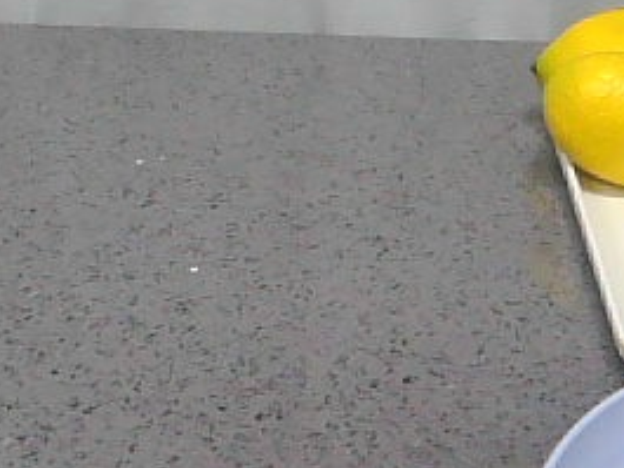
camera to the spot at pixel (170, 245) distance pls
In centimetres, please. 49.8cm
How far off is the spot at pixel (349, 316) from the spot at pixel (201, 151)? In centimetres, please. 16.0cm
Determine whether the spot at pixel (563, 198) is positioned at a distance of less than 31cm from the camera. no
